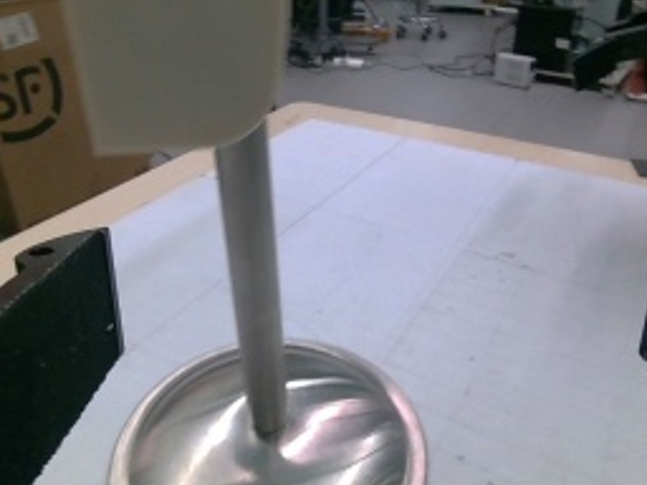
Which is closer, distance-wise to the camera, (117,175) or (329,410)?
(329,410)

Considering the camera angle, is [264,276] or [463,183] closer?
[264,276]

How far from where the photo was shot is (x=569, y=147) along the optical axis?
2393 millimetres

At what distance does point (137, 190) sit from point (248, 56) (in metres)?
0.455

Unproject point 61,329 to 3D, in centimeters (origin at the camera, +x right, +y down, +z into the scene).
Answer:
(-3.5, 1.2, 7.4)

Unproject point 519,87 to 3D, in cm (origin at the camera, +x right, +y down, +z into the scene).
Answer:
(115.2, -91.5, 318.1)

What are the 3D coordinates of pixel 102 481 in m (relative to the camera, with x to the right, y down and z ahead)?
(-0.101, 0.109, 0.253)

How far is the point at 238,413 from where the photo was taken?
274 mm

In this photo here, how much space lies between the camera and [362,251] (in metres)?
0.421

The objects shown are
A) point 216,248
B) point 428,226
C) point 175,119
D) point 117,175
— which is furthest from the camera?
point 117,175

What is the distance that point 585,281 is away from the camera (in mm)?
385

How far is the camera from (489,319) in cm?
34.9

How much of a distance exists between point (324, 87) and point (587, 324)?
302.2 cm

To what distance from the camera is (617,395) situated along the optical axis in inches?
11.60

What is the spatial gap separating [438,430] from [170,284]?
206 mm

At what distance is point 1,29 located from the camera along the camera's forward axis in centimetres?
139.9

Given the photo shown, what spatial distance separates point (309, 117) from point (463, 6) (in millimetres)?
4791

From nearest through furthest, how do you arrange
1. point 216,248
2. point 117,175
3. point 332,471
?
point 332,471 → point 216,248 → point 117,175

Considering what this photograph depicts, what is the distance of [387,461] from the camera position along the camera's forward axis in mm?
255

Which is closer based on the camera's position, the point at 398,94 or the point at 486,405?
the point at 486,405

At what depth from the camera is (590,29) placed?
323.2 centimetres

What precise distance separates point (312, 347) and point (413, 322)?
0.228 feet

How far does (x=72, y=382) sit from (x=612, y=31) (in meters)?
0.429
